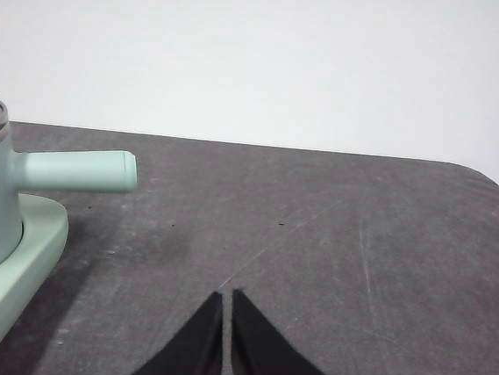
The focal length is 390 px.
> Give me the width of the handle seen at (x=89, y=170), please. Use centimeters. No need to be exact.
~3 centimeters
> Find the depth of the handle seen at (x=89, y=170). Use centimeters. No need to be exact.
~28 centimeters
